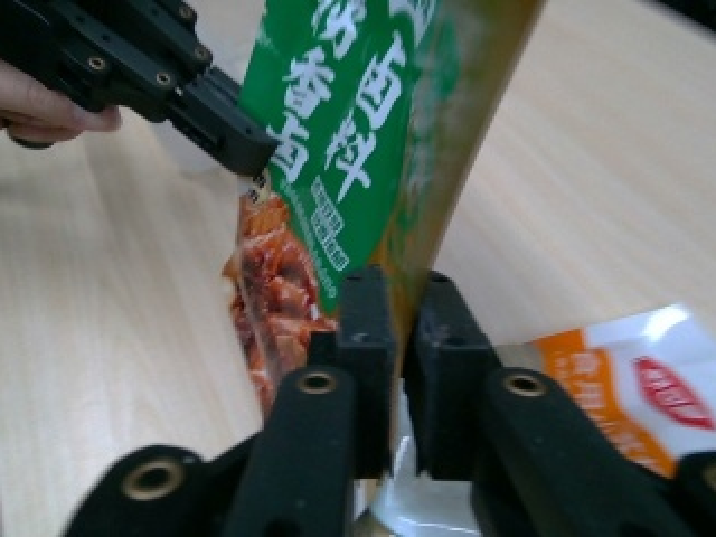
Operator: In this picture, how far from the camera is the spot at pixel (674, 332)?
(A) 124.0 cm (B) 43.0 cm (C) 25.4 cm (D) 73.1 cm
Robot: (C) 25.4 cm
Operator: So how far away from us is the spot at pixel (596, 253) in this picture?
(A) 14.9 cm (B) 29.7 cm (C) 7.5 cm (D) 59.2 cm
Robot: (B) 29.7 cm
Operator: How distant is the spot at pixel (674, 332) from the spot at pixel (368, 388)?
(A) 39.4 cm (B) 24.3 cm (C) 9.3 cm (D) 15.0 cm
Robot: (B) 24.3 cm
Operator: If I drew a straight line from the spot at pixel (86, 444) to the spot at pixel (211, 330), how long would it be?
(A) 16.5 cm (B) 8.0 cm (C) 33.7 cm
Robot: (B) 8.0 cm
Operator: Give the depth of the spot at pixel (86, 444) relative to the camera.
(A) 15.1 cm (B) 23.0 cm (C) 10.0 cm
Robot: (B) 23.0 cm
